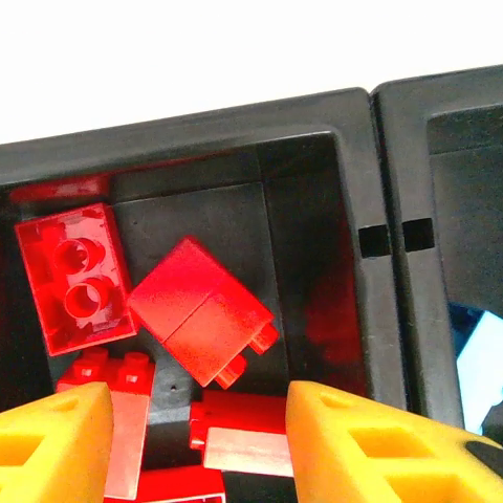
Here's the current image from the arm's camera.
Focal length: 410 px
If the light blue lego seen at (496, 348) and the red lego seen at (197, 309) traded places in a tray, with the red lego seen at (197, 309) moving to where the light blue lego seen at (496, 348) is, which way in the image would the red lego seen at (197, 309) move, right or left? right
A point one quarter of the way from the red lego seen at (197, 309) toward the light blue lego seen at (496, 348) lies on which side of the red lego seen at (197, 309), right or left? right
